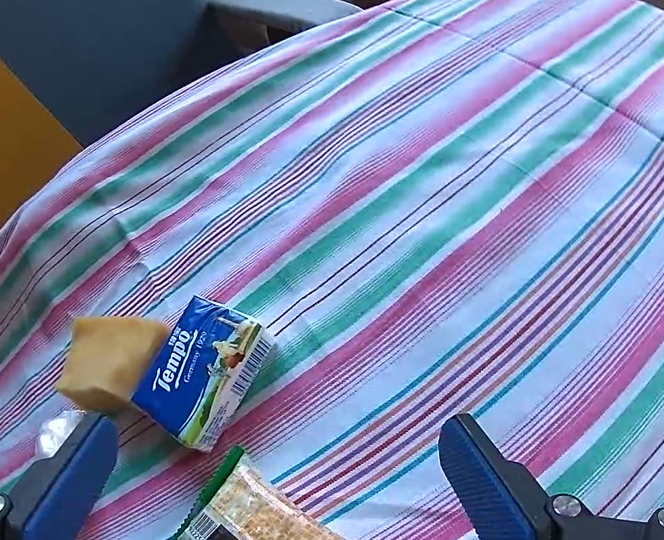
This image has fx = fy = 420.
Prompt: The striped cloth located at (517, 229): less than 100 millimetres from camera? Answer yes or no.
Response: No.

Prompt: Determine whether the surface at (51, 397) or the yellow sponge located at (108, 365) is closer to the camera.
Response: The yellow sponge located at (108, 365).

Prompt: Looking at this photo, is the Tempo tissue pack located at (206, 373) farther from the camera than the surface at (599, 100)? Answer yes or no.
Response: No.

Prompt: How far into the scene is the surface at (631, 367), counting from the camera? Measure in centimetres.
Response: 15.1 centimetres.

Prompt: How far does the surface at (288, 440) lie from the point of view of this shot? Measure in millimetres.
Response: 193 millimetres.

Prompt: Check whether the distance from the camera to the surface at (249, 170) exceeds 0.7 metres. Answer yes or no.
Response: No.

